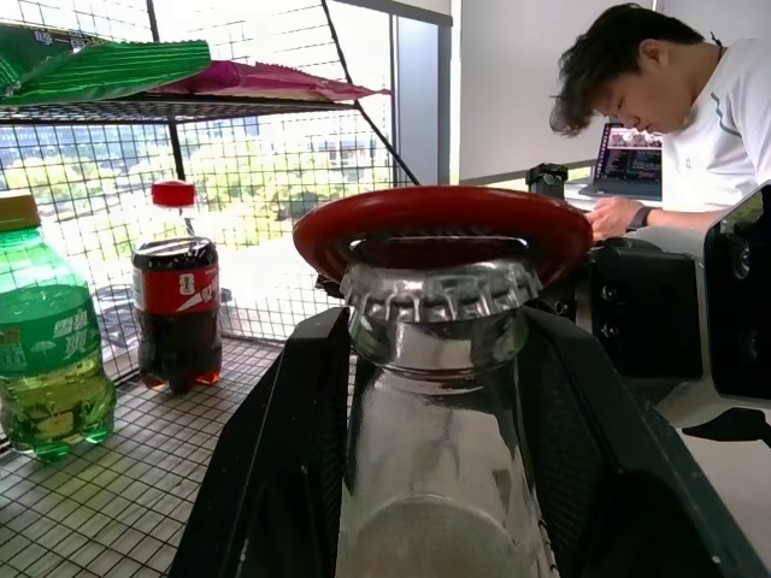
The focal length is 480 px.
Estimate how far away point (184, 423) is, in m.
0.331
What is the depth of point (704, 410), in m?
0.138
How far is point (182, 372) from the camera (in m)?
0.363
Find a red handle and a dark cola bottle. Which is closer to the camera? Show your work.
Red handle: at (552, 228), depth ≈ 7.1 cm
Dark cola bottle: at (175, 261), depth ≈ 33.8 cm
Depths: 7.1 < 33.8
Answer: red handle
